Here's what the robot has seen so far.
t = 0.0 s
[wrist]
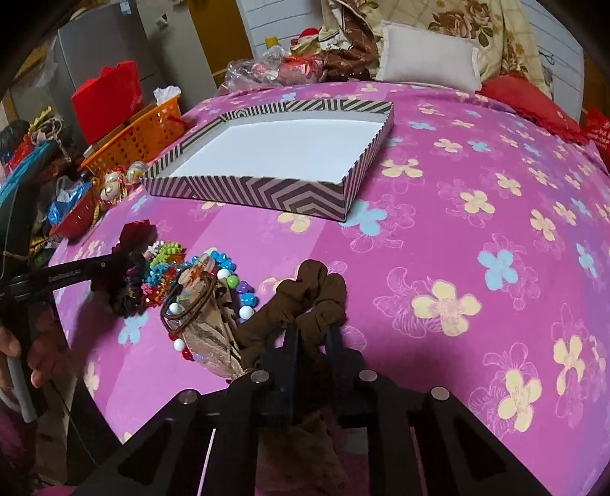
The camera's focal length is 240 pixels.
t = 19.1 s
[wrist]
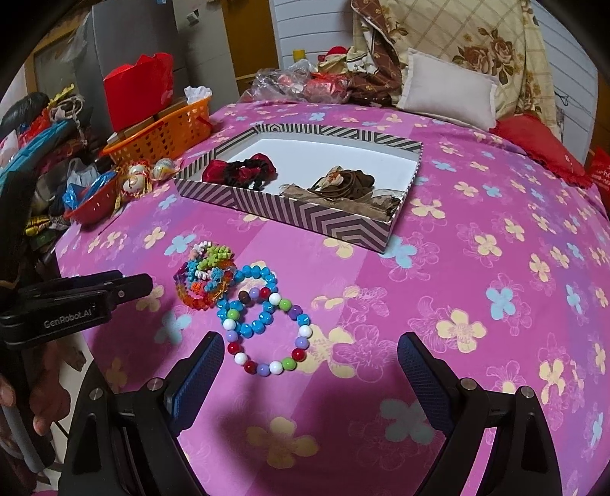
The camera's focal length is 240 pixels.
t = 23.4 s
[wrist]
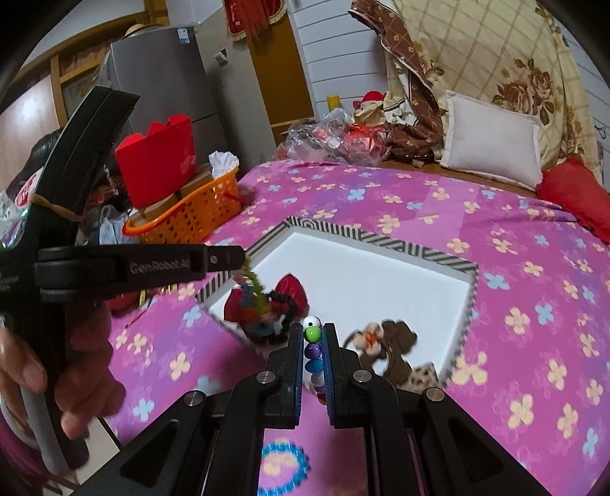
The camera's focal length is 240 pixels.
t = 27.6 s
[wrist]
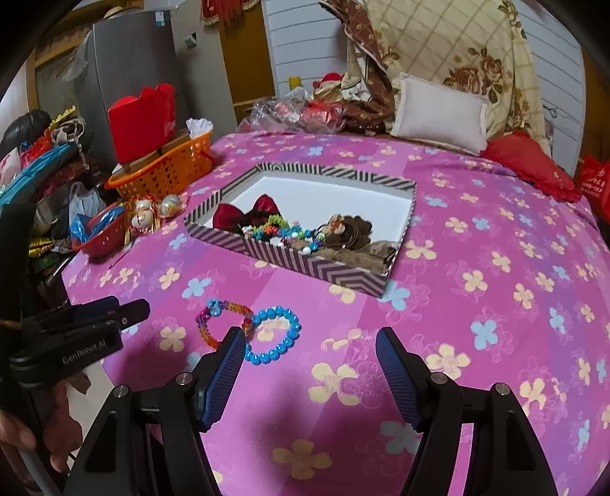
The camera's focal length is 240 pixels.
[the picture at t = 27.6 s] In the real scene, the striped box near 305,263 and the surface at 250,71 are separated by 141.8 cm, point to point.
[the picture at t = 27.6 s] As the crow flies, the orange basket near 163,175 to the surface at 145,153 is 8.2 cm.
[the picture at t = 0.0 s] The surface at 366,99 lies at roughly 35.7 cm from the camera.
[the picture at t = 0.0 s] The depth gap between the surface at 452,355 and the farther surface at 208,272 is 4.3 cm.
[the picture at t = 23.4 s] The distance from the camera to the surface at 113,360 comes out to 29.2 cm.
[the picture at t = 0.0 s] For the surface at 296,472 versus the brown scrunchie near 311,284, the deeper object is the brown scrunchie near 311,284.
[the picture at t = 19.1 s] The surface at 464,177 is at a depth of 29.4 cm.
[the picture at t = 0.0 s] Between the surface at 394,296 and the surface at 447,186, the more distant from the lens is the surface at 447,186.
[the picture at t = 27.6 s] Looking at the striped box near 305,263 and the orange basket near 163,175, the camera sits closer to the striped box.
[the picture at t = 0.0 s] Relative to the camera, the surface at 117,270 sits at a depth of 17.1 cm.
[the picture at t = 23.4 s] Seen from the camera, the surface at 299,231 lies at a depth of 43.0 cm.
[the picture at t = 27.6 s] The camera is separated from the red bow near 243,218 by 33.0 cm.
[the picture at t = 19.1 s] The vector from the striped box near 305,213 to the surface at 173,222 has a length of 19.7 cm.
